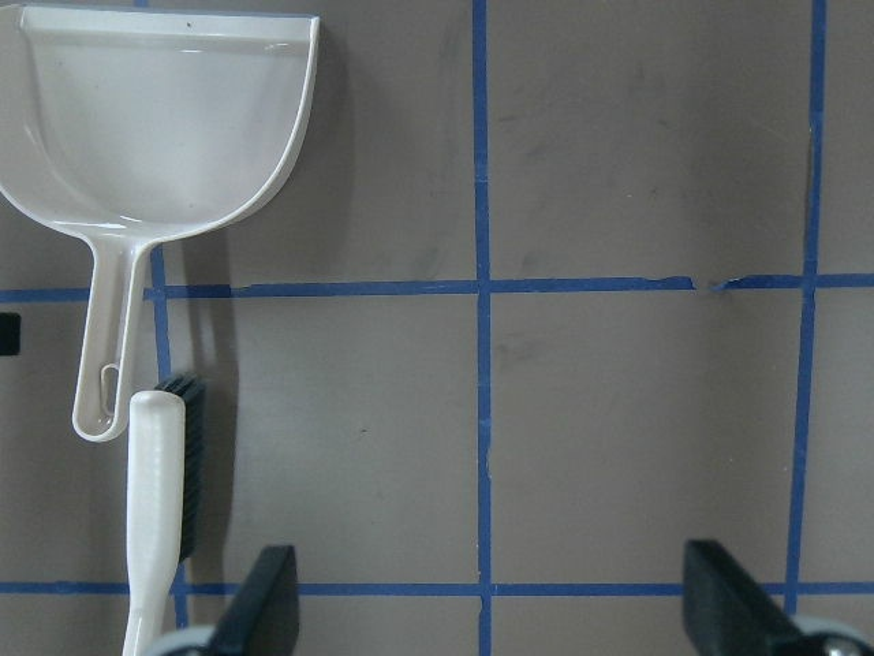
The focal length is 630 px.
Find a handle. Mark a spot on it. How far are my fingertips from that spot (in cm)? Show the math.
Where the fingertips would meet: pixel (487, 561), depth ≈ 16.0 cm
Handle: pixel (101, 402), depth ≈ 41.4 cm
Ahead = object depth - fingertip depth = 41.4 - 16.0 = 25.4 cm
Right of the fingertips ≈ -23.7 cm
Down from the fingertips ≈ -0.8 cm
Distance = √(ahead² + right² + down²) = √(25.4² + (-23.7)² + (-0.8)²) = 34.7 cm
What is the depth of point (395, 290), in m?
0.469
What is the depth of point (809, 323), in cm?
46.0
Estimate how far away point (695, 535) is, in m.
0.484
